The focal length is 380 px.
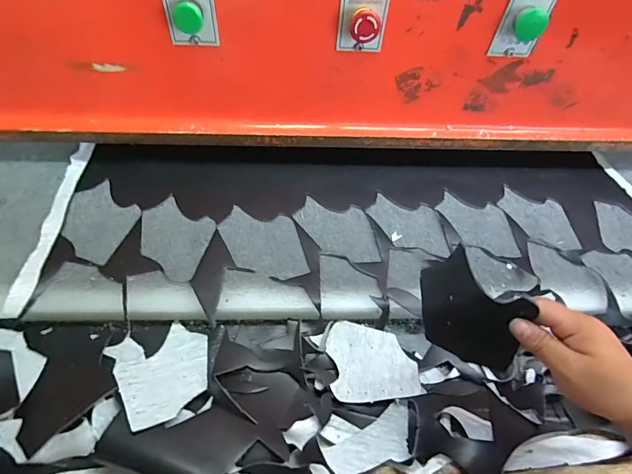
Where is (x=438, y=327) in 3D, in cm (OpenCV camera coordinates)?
(12.5, 9.3, 39.0)

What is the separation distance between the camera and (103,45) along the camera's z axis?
1.613 ft

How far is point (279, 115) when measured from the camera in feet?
1.91

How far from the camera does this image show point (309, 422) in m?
0.42

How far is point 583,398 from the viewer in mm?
312

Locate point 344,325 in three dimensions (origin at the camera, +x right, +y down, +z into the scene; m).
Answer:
(0.039, 0.121, 0.520)

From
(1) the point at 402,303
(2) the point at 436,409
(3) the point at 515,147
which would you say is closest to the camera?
(2) the point at 436,409

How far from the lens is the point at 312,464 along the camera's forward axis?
0.37 metres

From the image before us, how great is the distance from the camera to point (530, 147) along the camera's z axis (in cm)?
64.6

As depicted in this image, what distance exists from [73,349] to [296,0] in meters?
0.51

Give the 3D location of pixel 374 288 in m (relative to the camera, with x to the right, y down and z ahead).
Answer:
(0.080, 0.071, 0.524)

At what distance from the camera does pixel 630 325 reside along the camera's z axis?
536 mm

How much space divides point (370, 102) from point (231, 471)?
20.04 inches

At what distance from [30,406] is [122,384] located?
10.5 cm

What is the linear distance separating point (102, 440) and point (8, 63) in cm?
47.8

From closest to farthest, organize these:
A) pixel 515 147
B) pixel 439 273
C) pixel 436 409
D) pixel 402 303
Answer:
pixel 439 273, pixel 436 409, pixel 402 303, pixel 515 147

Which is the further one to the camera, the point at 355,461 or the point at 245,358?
the point at 245,358

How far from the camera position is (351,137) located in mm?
609

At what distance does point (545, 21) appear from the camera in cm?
48.2

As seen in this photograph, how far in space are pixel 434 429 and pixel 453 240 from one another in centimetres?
27.1

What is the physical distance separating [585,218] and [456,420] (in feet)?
1.36

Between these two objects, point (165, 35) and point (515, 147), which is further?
point (515, 147)

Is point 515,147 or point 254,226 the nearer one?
point 254,226
